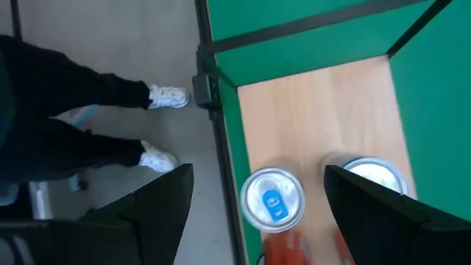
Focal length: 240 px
what depth is the blue-tabbed can at (272, 200) at
A. 8.8 centimetres B. 36.5 centimetres C. 18.0 centimetres
Answer: C
L/R offset to the blue-tabbed can at (272, 200) from the tips in cm?
Answer: 1.6 centimetres to the right
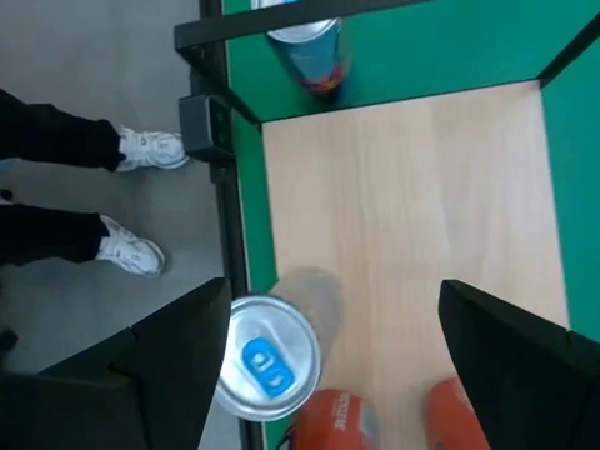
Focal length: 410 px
what depth is the silver-topped can at (265, 371) at
A. 27.0 centimetres B. 6.5 centimetres C. 16.8 centimetres D. 10.4 centimetres
Answer: C
L/R offset to the silver-topped can at (265, 371) from the tips?
A. 2.4 centimetres to the left B. 2.4 centimetres to the right
Answer: A
